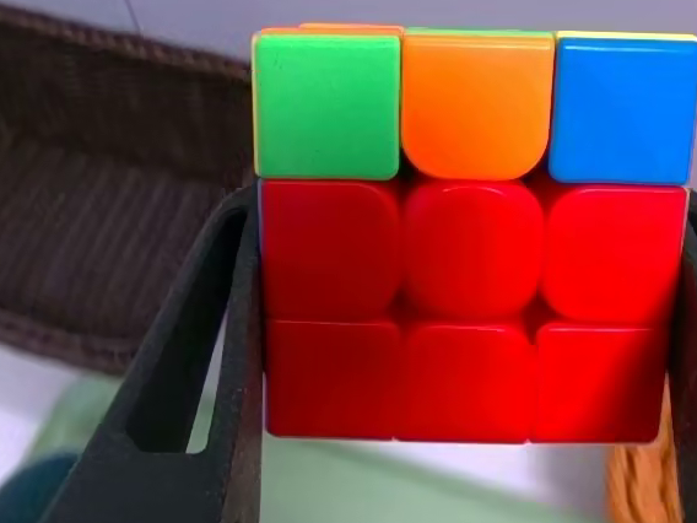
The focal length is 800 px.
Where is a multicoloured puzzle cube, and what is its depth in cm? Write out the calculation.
Location: (471, 286)
Edge pixels: (261, 228), (682, 241)
Size in the image = √((682 - 261)² + (241 - 228)²) = 421 px
Physical size ≈ 6.0 cm
Distance from the camera = focal length × physical size / size in the image = 800 × 6.0 / 421 = 11.4 cm
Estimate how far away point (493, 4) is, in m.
0.38
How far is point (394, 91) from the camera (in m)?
0.11
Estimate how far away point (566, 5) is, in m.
0.36
